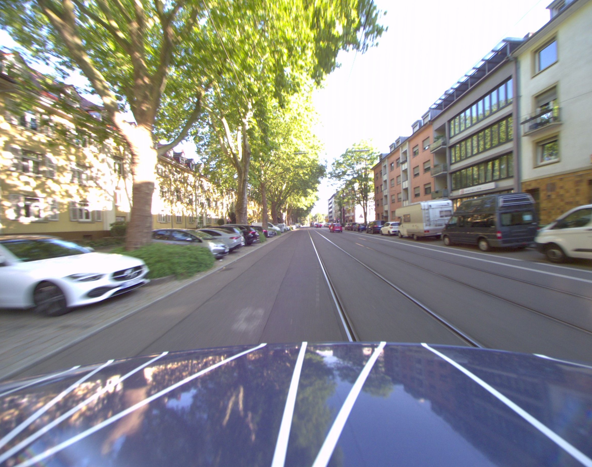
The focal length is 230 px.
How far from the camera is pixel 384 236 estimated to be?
24.1 metres

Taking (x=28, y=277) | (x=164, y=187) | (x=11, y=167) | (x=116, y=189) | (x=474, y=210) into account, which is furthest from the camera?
(x=164, y=187)

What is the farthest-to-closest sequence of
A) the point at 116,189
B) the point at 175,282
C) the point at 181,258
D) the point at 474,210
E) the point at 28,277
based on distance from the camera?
the point at 116,189 > the point at 474,210 > the point at 181,258 > the point at 175,282 > the point at 28,277

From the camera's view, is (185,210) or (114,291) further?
(185,210)

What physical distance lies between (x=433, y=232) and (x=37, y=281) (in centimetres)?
1849

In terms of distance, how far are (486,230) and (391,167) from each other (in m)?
33.7

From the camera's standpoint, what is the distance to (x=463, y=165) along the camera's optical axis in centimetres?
2177

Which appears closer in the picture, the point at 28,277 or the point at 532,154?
the point at 28,277

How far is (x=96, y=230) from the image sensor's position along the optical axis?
20.2 meters

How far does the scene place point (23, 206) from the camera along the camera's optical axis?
15.2 meters

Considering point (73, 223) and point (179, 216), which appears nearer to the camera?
point (73, 223)

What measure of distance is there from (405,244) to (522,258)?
6.87 m

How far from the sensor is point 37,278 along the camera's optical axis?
14.4ft

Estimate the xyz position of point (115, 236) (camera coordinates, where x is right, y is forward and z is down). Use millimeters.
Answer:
(-14106, 18836, 172)

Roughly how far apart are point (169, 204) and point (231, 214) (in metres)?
18.2

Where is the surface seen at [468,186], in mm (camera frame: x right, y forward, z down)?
(16630, 21499, -4574)

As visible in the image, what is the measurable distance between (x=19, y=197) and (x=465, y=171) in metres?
36.5

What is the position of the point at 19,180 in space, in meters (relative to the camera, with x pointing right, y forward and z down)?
(-17.01, 14.94, -3.31)

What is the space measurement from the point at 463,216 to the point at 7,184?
26282 millimetres

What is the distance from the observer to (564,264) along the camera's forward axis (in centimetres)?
747

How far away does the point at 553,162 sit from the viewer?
13819mm

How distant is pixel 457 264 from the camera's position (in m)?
7.96

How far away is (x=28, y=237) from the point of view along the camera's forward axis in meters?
15.4
